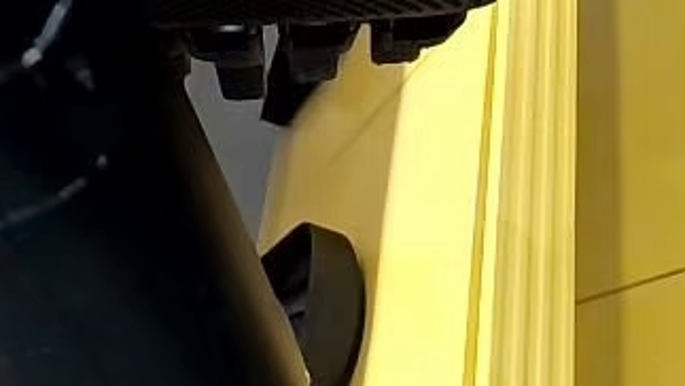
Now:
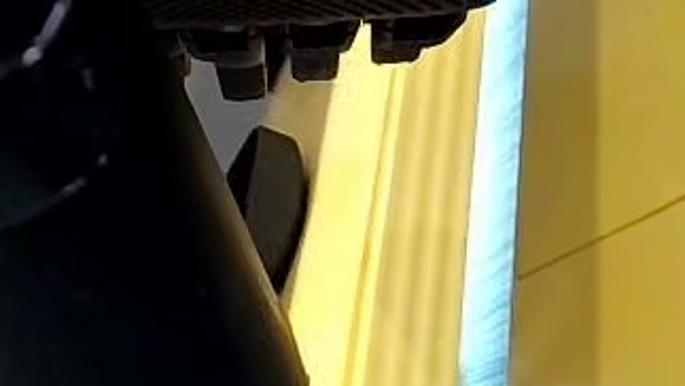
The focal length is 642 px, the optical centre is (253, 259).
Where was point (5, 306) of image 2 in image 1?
on the gripper
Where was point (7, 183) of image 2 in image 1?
on the gripper
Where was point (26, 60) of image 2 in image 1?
on the gripper
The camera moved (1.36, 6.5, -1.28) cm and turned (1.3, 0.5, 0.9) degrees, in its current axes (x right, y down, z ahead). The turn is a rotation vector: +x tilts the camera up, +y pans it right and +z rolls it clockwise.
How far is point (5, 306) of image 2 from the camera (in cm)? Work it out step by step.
In image 1: it moves with the camera, so can't triangulate
Depth ≈ 5.8 cm
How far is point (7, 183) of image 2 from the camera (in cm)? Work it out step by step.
In image 1: it moves with the camera, so can't triangulate
Depth ≈ 5.2 cm
